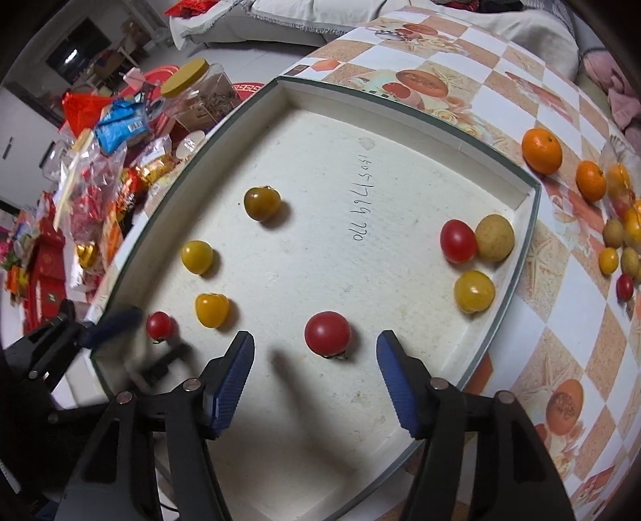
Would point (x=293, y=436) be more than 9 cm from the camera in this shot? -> yes
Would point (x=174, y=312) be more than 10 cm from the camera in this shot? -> yes
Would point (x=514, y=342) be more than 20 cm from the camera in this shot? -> no
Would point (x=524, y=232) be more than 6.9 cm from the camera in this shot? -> yes
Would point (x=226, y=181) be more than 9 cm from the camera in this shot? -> yes
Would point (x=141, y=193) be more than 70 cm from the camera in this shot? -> no
